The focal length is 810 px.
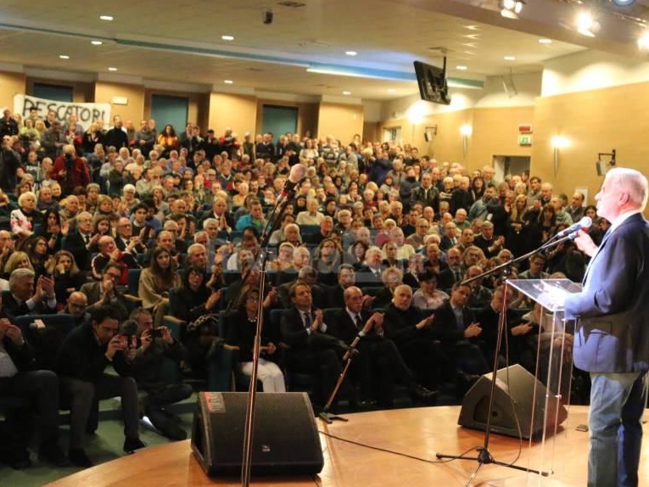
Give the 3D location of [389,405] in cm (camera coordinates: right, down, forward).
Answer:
(46, 116, 573)

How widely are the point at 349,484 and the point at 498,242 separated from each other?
5976mm

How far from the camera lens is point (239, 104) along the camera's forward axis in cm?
1961

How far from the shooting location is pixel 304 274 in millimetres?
6063

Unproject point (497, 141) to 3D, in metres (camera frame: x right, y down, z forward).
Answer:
(3.26, -1.93, 15.23)

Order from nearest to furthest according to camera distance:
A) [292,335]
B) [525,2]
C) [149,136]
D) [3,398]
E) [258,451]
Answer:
1. [258,451]
2. [3,398]
3. [292,335]
4. [525,2]
5. [149,136]

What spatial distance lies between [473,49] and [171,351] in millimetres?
8616

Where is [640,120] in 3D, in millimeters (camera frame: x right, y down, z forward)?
(4213, -1632, 10774)

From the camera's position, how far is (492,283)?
26.3 feet

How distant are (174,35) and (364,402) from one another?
879cm

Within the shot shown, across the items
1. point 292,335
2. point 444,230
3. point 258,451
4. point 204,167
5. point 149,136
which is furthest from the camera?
point 149,136

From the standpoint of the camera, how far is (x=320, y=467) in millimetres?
3294

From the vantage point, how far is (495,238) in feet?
33.1

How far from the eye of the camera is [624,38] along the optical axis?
28.9 feet

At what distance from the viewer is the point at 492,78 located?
15420 millimetres

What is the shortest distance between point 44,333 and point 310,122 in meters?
16.7

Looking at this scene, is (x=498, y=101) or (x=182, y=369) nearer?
(x=182, y=369)

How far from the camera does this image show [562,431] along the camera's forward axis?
353 cm

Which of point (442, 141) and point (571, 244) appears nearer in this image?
point (571, 244)

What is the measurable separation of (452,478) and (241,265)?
3815mm

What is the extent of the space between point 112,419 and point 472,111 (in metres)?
12.0

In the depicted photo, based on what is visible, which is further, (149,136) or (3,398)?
(149,136)

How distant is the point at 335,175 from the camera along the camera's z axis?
44.1 feet
